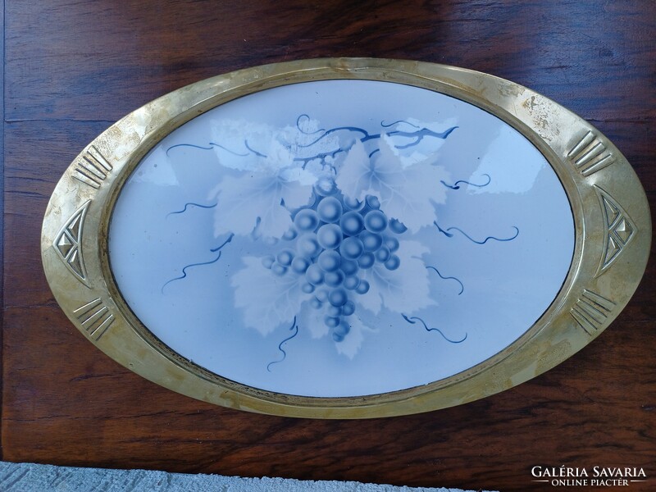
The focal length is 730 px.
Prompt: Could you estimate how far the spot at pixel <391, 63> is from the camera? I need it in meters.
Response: Approximately 0.527 m.

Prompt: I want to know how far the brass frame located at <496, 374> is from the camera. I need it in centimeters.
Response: 54.6 cm or so.

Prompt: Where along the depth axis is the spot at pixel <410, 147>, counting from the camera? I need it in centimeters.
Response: The depth is 53.2 cm.

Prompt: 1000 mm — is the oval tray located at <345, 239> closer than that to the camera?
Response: yes

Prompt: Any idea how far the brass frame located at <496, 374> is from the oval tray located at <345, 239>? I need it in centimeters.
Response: Straight line: 15.3 cm.

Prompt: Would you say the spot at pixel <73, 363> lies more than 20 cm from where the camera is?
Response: yes

